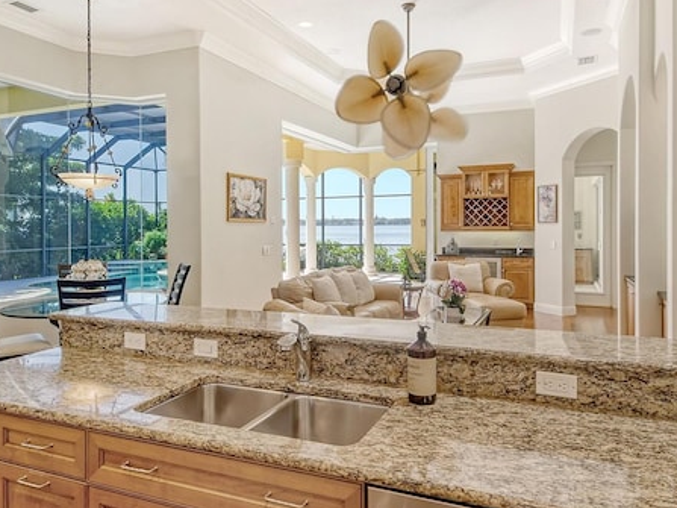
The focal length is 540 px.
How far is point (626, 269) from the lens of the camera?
615 centimetres

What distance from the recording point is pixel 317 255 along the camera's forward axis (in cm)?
1361

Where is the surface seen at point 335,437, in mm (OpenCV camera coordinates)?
(-12, 602, 1811)

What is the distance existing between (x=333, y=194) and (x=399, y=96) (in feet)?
34.9

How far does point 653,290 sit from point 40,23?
589cm

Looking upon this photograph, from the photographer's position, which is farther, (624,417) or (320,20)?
(320,20)

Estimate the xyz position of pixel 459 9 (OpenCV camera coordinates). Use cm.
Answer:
(121, -244, 537)

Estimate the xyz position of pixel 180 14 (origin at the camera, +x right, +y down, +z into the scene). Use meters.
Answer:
(-1.45, -2.20, 4.84)

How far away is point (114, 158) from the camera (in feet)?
19.5

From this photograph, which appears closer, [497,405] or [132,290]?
[497,405]

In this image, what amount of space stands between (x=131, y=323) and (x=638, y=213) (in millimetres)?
3909

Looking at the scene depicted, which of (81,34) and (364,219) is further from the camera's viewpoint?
(364,219)

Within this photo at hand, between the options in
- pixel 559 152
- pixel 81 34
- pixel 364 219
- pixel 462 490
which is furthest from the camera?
pixel 364 219

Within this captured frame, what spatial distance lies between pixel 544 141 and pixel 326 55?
3690mm

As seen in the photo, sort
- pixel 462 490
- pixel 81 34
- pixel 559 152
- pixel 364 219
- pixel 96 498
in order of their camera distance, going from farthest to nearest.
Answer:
pixel 364 219
pixel 559 152
pixel 81 34
pixel 96 498
pixel 462 490

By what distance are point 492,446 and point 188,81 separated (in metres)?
4.97

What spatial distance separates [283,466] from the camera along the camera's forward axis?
4.39 feet

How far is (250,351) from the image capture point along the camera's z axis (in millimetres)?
2093

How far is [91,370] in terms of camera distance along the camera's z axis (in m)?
2.09

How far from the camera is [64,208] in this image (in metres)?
5.76

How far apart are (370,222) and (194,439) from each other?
11.8 meters

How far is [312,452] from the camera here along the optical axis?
1.34 m

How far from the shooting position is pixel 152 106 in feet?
19.1
